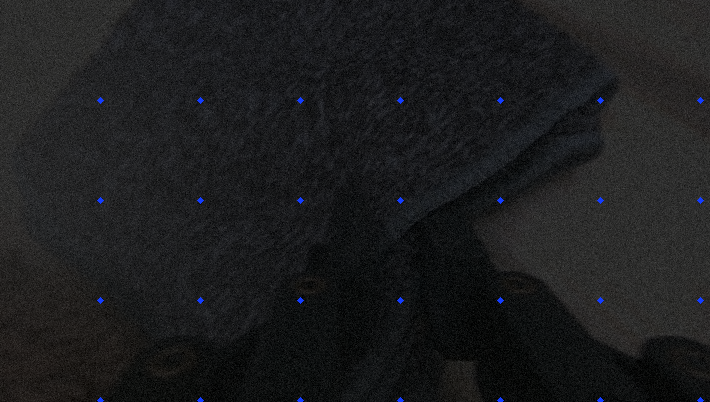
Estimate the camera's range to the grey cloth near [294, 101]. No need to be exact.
4 in.
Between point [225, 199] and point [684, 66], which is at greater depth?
Point [684, 66].
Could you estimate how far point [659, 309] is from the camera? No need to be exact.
4 in.
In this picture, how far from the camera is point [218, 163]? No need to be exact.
4 in.
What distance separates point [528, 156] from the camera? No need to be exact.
4 in.
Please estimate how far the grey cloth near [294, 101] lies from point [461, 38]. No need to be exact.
2 in.
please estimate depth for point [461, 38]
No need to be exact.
4 in.
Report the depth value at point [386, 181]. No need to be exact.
4 in.
